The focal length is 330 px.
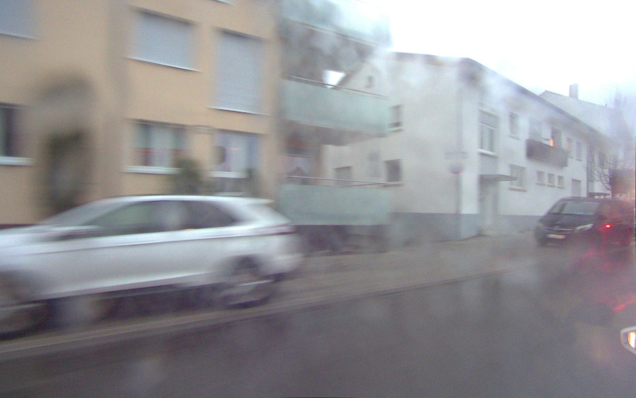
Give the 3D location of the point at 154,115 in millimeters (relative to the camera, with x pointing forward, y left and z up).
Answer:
(8457, 4312, 2130)

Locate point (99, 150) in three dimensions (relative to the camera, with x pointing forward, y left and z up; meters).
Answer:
(7.91, 5.35, 1.18)

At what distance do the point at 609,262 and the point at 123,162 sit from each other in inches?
501

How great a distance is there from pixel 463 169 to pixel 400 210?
350 cm

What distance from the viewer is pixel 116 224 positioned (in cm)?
421

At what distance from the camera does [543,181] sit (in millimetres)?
20935

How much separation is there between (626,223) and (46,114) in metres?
25.4

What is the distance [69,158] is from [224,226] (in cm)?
472

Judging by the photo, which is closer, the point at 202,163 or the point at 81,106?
the point at 81,106

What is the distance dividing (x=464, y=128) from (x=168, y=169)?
12.9 meters

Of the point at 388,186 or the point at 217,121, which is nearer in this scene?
the point at 217,121

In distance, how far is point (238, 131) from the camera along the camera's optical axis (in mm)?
9590

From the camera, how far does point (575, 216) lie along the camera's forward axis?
11.8 meters

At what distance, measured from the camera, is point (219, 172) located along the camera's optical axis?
30.6ft

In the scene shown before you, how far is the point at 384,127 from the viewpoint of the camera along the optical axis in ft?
34.8

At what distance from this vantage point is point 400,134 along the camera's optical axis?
1685 cm

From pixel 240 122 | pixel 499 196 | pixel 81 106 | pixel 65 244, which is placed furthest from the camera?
pixel 499 196

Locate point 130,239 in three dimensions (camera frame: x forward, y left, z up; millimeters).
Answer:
(4257, 2486, -482)

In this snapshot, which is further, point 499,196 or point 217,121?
point 499,196

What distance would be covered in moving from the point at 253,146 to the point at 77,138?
4.26 meters

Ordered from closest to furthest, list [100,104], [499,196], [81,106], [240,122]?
1. [81,106]
2. [100,104]
3. [240,122]
4. [499,196]

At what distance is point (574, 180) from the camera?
82.7ft

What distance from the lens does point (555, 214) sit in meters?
12.2
